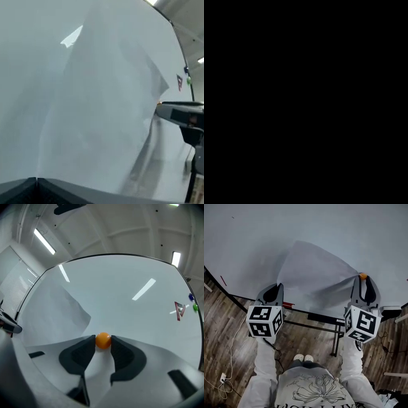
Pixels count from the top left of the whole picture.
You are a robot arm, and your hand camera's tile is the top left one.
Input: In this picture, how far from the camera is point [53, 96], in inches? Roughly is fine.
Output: ~6 in
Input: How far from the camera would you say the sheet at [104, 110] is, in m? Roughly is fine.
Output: ~0.21 m
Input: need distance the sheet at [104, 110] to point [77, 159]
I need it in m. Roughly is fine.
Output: ~0.08 m
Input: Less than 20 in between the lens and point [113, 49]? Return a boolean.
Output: true
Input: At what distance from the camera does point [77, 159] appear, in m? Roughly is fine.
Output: ~0.17 m
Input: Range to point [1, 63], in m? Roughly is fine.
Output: ~0.12 m
